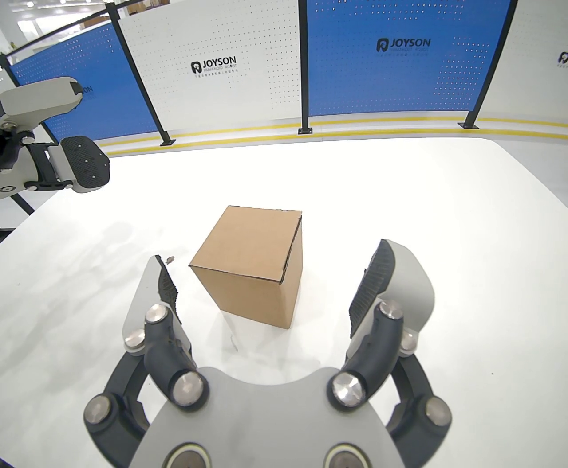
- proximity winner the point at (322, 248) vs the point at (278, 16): the point at (322, 248)
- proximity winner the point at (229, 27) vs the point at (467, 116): the point at (229, 27)
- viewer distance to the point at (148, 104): 5 ft
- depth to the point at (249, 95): 5 ft
